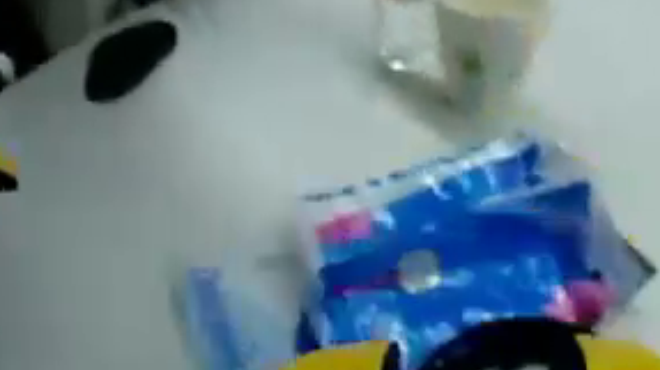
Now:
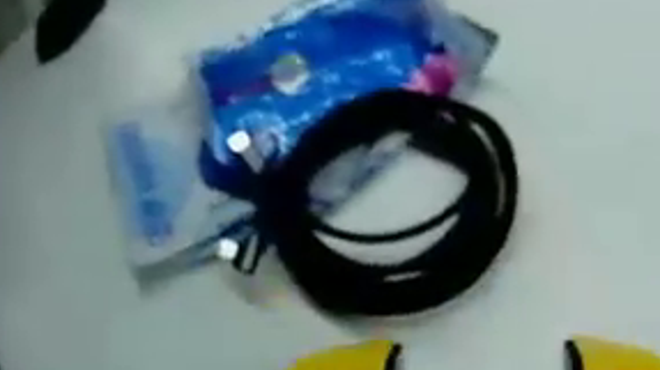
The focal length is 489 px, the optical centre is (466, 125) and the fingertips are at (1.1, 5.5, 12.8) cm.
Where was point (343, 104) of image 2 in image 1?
[478, 325]
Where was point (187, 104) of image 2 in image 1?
[284, 264]
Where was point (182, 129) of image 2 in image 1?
[275, 292]
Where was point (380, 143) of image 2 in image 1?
out of view
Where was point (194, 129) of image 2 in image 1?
[291, 298]
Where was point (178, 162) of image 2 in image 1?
[269, 332]
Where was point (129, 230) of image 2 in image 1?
out of view
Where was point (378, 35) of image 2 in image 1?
[525, 240]
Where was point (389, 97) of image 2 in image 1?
[531, 325]
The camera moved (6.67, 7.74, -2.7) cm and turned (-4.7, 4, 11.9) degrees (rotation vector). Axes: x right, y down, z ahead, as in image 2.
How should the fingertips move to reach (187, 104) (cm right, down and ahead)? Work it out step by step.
Match in image 1: (284, 264)
Lens distortion: too large to triangulate
Depth ≈ 24.7 cm
Right of the camera ≈ -16.0 cm
Down from the camera ≈ -1.2 cm
From the fingertips = (right, down, depth) - fingertips = (-16.0, -1.2, 24.7) - (1.1, 5.5, 12.8) = (-17.1, -6.7, 11.9) cm
Between the fingers? no
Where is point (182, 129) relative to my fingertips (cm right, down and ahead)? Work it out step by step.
Match in image 1: (275, 292)
Lens distortion: too large to triangulate
Depth ≈ 23.5 cm
Right of the camera ≈ -15.6 cm
Down from the camera ≈ 0.3 cm
From the fingertips = (right, down, depth) - fingertips = (-15.6, 0.3, 23.5) - (1.1, 5.5, 12.8) = (-16.7, -5.2, 10.7) cm
Between the fingers? no
